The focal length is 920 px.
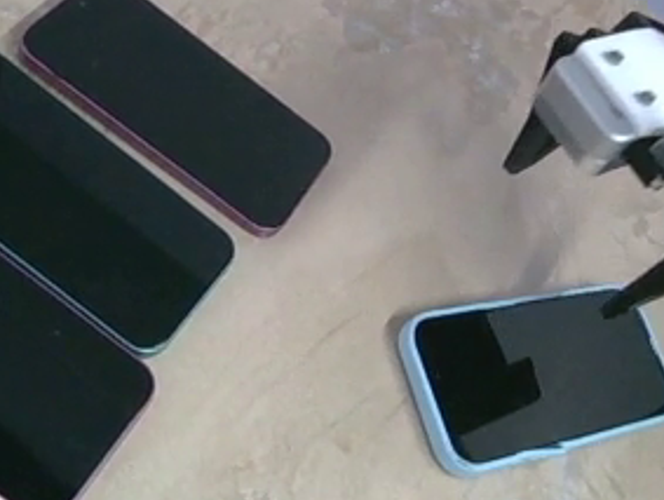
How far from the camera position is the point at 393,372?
1.381ft

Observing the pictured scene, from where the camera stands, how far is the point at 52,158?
388mm

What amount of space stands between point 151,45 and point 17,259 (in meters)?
0.132

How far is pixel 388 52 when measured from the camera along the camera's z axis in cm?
52.1

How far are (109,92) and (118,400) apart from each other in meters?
0.144

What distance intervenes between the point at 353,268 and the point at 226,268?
0.222ft

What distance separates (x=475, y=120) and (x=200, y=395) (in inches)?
9.47

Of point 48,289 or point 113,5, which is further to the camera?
point 113,5

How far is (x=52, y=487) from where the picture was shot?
1.082ft

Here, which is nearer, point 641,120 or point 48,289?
point 641,120

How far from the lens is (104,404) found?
1.150 feet

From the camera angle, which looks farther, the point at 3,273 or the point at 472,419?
the point at 472,419

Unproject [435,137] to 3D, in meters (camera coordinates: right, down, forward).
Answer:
(0.057, -0.063, 0.505)

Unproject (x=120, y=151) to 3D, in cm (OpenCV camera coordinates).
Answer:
(-9.2, -4.4, 40.4)

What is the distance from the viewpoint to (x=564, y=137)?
13.48 inches

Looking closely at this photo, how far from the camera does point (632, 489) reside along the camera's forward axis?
1.469ft

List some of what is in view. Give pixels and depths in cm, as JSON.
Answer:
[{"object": "phone", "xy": [547, 372], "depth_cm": 44.8}]

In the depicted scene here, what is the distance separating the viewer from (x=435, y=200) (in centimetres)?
48.2
